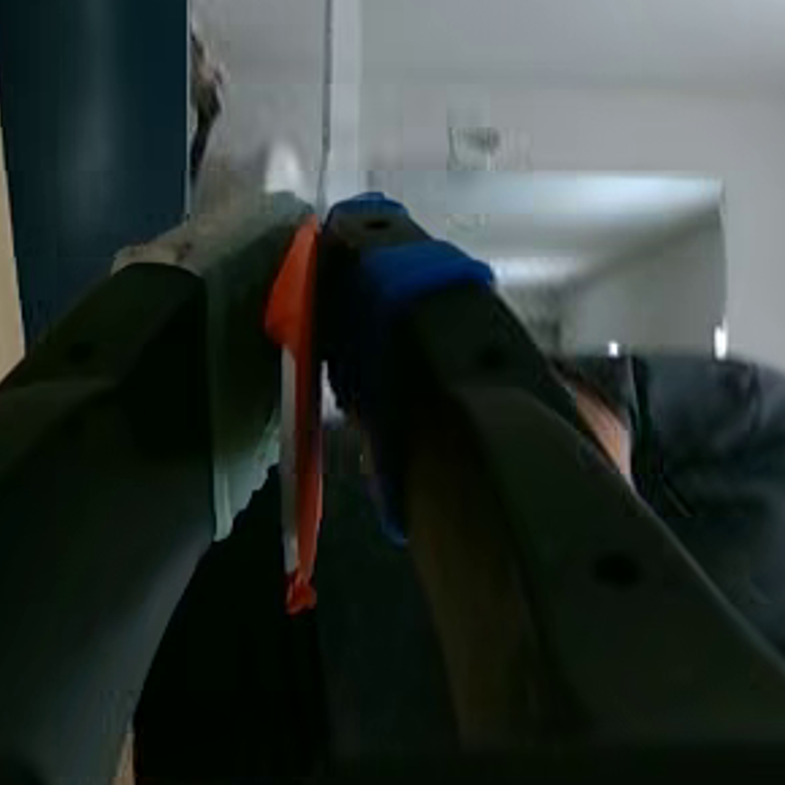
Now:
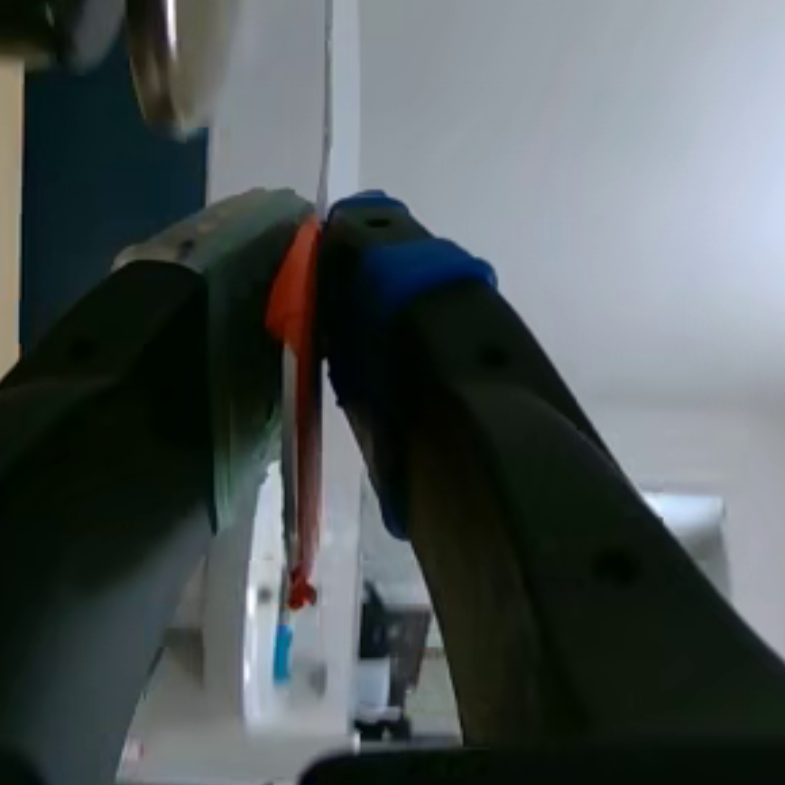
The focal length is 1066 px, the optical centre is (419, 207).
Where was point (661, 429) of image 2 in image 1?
[664, 113]
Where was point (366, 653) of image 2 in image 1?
hidden
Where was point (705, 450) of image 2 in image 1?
[706, 134]
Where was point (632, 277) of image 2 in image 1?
out of view
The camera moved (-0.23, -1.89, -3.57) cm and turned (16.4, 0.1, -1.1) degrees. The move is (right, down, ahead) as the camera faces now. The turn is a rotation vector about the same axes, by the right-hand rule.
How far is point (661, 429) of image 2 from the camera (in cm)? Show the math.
In image 1: (664, 113)
Lens distortion: small
With the camera's turn undone = (664, 113) rotated by (-16.4, -0.1, 1.1) degrees = (665, 426)
Disparity in x = 665 - 661 = 4 px, too small to triangulate
Depth by eye ≈ 273.0 cm
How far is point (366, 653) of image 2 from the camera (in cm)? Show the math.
In image 1: hidden, so can't triangulate
Depth by eye ≈ 257.4 cm
